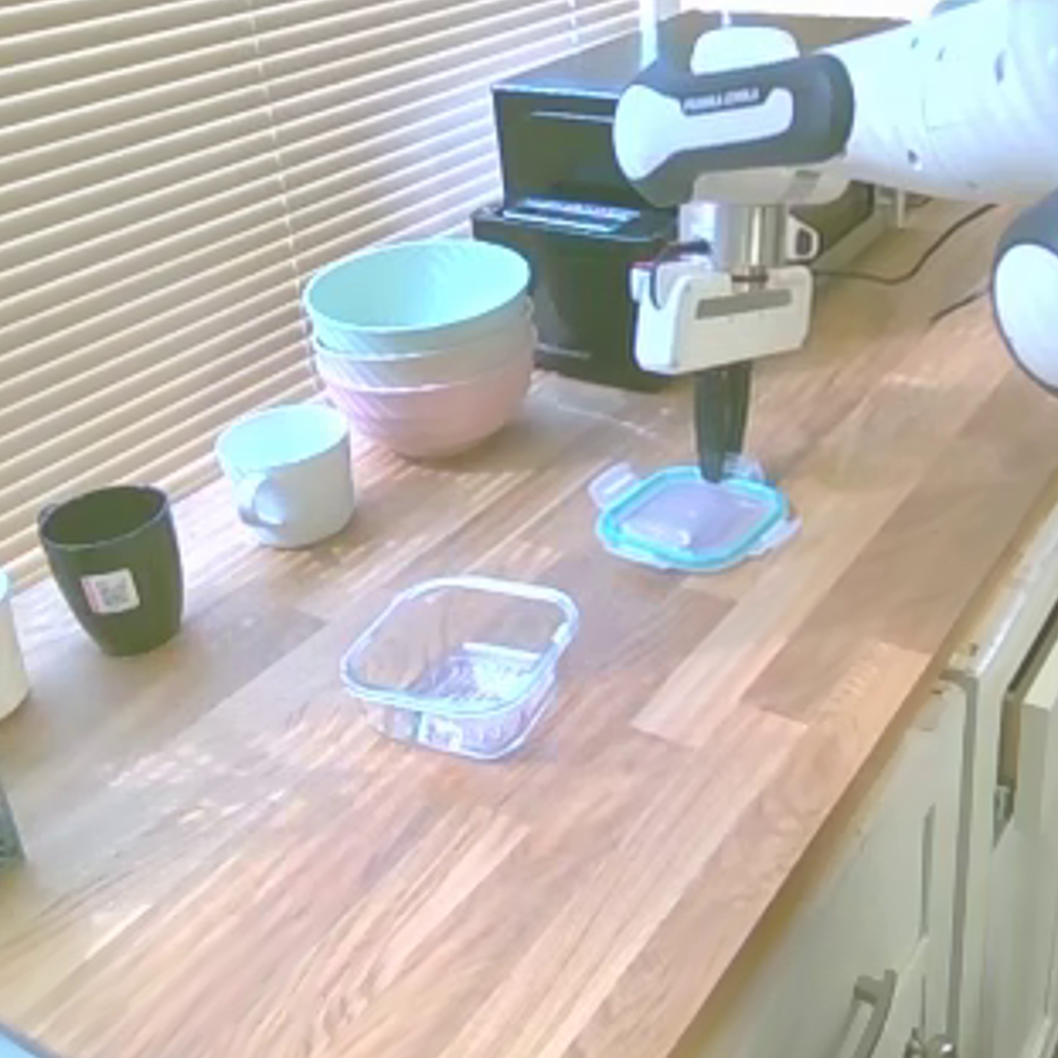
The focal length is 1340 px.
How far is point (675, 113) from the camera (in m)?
0.858
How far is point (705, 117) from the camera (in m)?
0.830
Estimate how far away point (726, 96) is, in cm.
81.0
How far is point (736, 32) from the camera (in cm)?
98.0
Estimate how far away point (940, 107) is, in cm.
70.0
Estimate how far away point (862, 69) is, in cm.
73.4
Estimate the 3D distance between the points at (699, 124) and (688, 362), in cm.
21.9
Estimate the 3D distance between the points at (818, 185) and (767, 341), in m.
0.184
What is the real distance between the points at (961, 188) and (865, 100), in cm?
7.1
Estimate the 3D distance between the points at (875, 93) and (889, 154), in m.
0.034
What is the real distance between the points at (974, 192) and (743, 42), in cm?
31.3
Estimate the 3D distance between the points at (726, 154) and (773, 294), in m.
0.278
